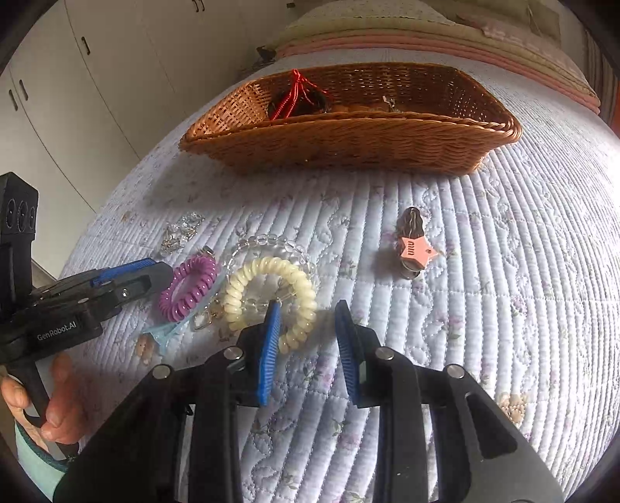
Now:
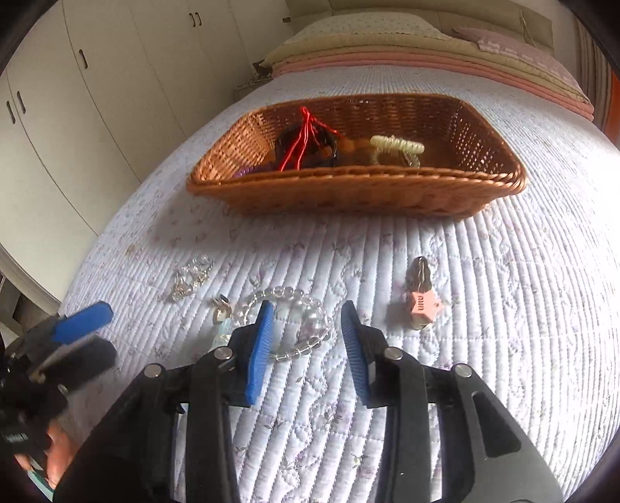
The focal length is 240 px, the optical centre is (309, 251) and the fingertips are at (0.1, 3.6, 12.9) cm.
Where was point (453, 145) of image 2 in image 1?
[450, 111]
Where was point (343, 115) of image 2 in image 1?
[338, 83]
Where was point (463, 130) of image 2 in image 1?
[458, 96]
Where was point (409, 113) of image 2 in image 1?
[404, 81]
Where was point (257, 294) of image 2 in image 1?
[240, 243]
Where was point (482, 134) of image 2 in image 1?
[477, 97]
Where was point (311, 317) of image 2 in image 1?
[294, 265]
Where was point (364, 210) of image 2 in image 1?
[355, 164]
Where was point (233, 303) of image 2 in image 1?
[217, 254]
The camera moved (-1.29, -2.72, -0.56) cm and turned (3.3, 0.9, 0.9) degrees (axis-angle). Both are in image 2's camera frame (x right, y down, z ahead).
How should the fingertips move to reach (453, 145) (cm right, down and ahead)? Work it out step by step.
In image 1: (450, 111)
Lens distortion: too large to triangulate
Depth by eye ≈ 22.2 cm
Right of the camera ≈ 16.9 cm
Down from the camera ≈ -12.3 cm
From the fingertips = (right, down, depth) - fingertips = (16.9, -12.3, 22.2) - (0.1, 3.6, 12.9) = (16.8, -15.9, 9.3) cm
Between the fingers? no
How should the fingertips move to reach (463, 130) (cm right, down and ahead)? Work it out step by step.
In image 1: (458, 96)
Lens distortion: too large to triangulate
Depth by eye ≈ 20.1 cm
Right of the camera ≈ 17.2 cm
Down from the camera ≈ -13.6 cm
From the fingertips = (right, down, depth) - fingertips = (17.2, -13.6, 20.1) - (0.1, 3.6, 12.9) = (17.1, -17.2, 7.2) cm
Between the fingers? no
